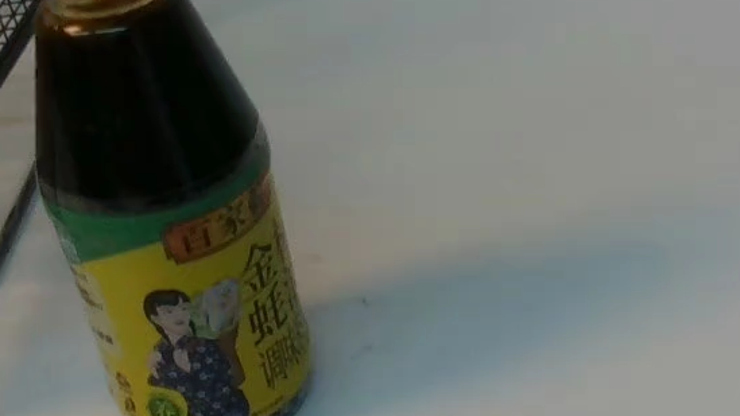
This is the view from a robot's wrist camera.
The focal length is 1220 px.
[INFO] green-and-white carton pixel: Not in this picture
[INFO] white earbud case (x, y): Can't see any white earbud case
